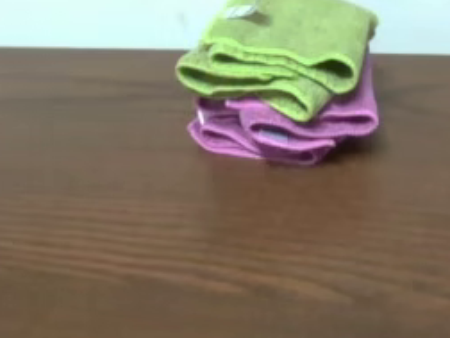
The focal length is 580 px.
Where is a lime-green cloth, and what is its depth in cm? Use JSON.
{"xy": [281, 56], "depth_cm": 38.9}
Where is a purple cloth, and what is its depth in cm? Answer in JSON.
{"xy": [240, 129], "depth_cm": 42.8}
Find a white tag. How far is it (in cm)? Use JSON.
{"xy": [240, 11], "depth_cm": 43.2}
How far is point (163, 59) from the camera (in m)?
0.613
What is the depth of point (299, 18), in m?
0.427
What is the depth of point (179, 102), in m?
0.531
